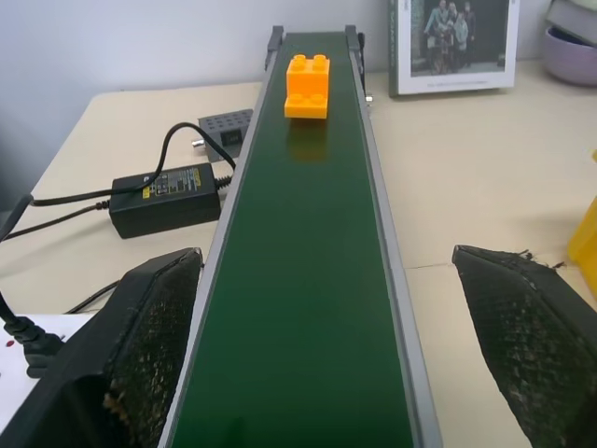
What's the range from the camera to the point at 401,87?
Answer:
It's 488mm away.
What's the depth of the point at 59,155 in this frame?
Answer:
It's 449mm away.
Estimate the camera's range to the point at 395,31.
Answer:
Estimated at 474mm.
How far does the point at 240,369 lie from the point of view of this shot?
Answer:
The camera is 145mm from the point at 240,369.
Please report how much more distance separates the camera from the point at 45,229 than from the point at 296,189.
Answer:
It's 103mm deeper.
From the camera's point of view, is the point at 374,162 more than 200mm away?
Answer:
Yep.
